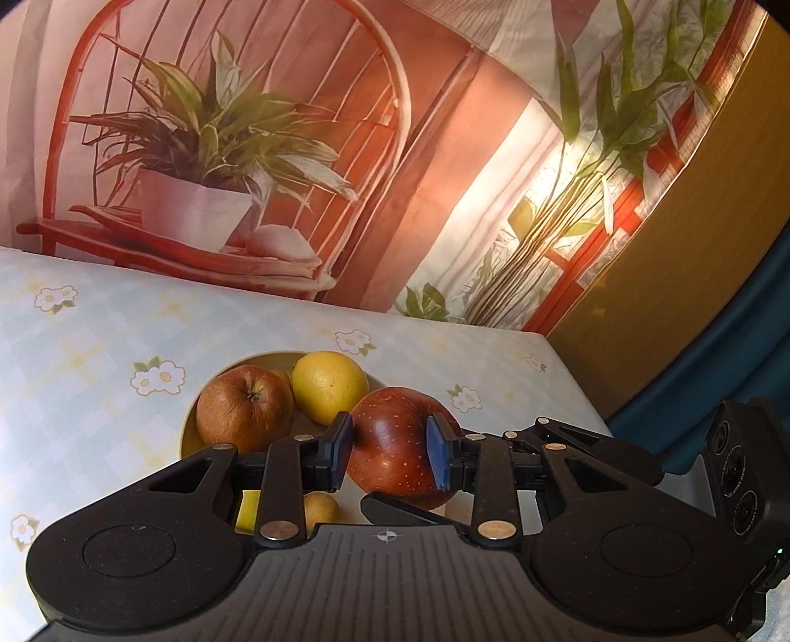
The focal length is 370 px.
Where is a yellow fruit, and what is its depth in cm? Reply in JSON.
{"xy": [330, 384], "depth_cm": 25.7}
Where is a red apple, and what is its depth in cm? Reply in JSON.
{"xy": [388, 460], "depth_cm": 14.8}
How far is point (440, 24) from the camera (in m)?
0.274
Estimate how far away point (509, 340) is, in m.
0.550
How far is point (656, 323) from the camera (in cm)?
65.7
